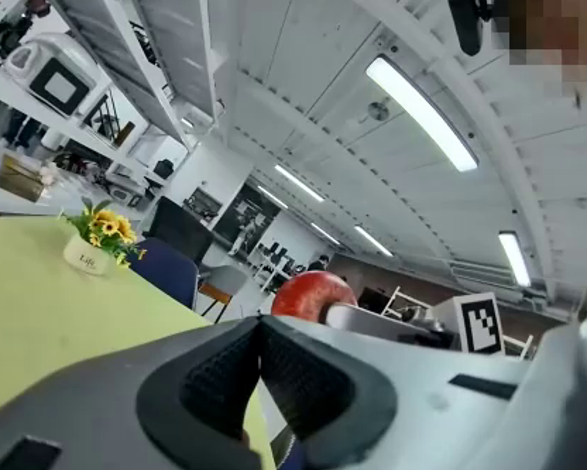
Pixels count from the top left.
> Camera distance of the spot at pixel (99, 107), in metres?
2.424 m
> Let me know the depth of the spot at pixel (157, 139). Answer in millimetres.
1819 mm
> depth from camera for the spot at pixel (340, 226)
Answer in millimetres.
4925 mm
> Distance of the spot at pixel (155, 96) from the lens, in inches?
33.9 in
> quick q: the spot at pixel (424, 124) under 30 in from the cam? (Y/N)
N
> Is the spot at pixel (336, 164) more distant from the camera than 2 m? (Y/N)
Y
